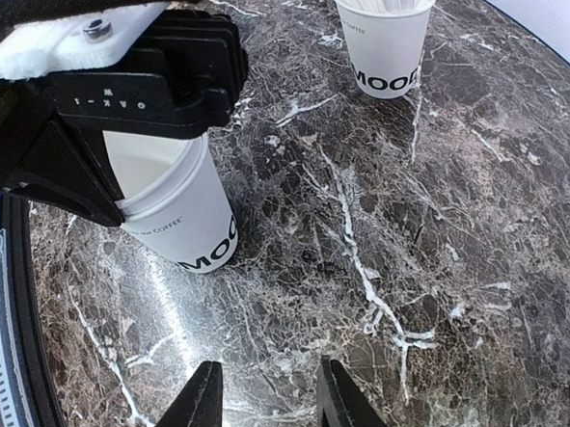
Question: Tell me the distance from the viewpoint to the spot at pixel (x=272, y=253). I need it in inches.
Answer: approx. 10.6 inches

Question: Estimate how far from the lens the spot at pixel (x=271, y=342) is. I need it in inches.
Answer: approx. 9.5 inches

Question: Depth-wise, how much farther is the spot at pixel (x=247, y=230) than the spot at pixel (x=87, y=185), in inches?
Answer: approx. 6.1 inches

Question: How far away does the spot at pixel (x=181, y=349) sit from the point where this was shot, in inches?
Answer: approx. 10.0 inches

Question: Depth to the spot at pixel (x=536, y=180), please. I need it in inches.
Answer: approx. 9.5 inches

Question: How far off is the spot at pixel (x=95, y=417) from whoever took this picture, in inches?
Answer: approx. 9.4 inches

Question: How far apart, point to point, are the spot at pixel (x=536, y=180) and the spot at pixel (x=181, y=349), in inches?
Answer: approx. 13.7 inches

